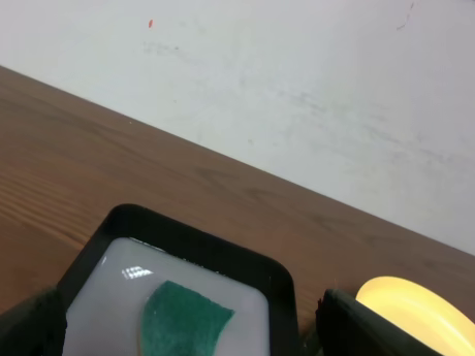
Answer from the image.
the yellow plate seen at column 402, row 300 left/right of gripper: Right.
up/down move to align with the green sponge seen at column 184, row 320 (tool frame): Down by 13.0 cm.
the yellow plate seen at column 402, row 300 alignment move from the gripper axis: Right by 23.1 cm / down by 20.2 cm.
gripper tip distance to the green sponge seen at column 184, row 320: 17.1 cm.
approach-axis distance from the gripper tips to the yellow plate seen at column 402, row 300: 20.3 cm.
